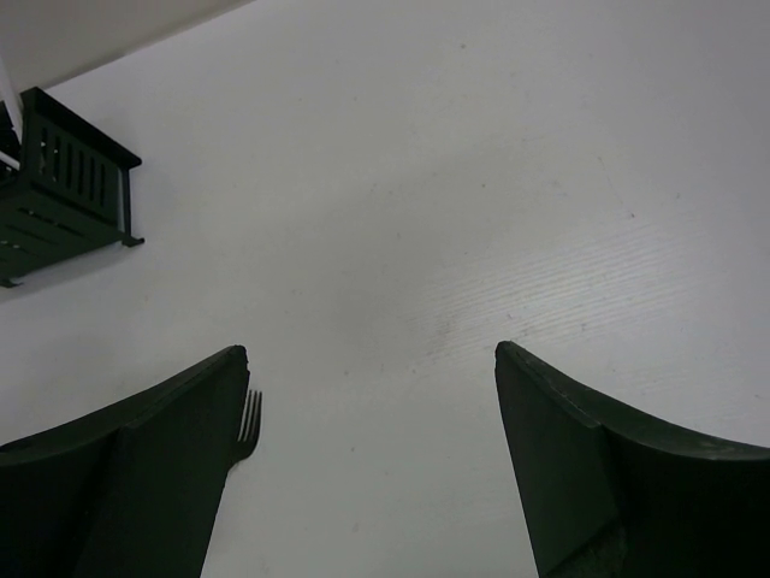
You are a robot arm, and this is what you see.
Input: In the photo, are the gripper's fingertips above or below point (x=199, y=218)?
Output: below
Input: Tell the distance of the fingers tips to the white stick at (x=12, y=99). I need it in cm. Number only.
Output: 44.0
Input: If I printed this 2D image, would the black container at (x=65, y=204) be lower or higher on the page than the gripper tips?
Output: higher
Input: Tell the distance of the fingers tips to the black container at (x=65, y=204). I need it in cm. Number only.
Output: 40.6
